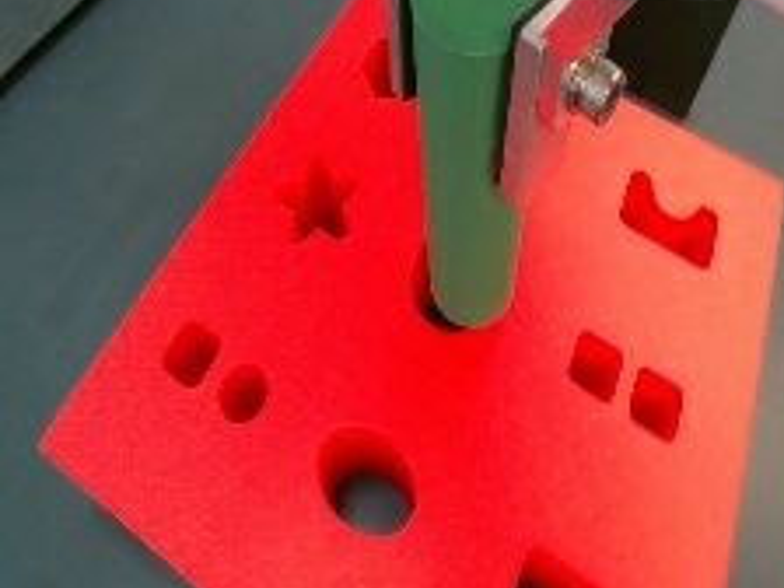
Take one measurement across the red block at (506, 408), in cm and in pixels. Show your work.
True size: about 22.5 cm
Edge pixels: (181, 245), (732, 521)
Apparent size = sqrt((732 - 181)^2 + (521 - 245)^2) = 616 px
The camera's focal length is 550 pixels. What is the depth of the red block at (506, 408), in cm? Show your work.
Depth = focal length * true size / apparent size = 550 * 22.5 / 616 = 20.1 cm
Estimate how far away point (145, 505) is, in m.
0.185
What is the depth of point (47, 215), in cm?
28.8
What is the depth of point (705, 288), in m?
0.229
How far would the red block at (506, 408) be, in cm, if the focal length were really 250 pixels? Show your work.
Depth = focal length * true size / apparent size = 250 * 22.5 / 616 = 9.1 cm
